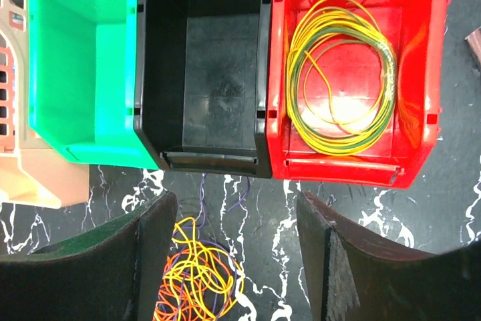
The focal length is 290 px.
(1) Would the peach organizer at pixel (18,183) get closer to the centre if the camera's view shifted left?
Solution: Yes.
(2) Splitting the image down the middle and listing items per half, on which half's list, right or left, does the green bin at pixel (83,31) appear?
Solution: Left.
